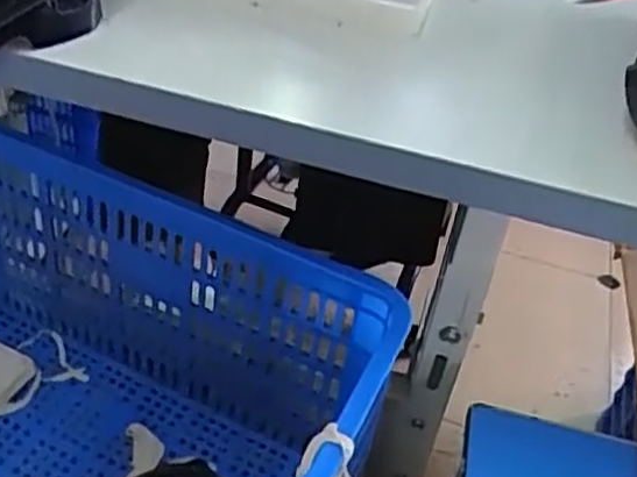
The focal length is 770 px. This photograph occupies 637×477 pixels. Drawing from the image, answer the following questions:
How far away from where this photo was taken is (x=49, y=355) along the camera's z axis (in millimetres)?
967

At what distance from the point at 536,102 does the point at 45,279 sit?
0.638 meters

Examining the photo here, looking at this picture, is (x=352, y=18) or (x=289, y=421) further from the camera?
(x=289, y=421)

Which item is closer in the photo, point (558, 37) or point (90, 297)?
point (558, 37)

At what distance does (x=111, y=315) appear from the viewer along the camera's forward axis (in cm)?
96.0

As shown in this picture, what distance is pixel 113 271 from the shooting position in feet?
2.951

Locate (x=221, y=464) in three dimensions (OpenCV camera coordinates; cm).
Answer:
(-11.2, 26.0, 90.1)

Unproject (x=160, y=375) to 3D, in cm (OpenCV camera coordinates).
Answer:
(-19.9, 17.1, 96.9)

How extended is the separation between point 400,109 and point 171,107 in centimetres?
34.8

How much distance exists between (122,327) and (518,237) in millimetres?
853

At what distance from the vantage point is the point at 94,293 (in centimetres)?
94.8

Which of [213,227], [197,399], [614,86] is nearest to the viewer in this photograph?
[213,227]

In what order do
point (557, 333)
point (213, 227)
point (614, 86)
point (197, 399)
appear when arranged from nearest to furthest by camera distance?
point (213, 227) → point (614, 86) → point (197, 399) → point (557, 333)

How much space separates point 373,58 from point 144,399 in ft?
1.614

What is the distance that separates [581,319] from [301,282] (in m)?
0.905

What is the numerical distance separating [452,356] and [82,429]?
17.28 inches

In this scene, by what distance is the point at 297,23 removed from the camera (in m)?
0.820

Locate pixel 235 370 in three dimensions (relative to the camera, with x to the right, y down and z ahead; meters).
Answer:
(-0.095, 0.150, 0.887)

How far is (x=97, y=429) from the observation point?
913 millimetres

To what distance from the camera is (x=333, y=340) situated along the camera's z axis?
2.611 feet

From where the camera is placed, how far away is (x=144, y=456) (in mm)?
889

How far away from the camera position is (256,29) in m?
0.834

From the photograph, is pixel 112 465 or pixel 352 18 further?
pixel 112 465
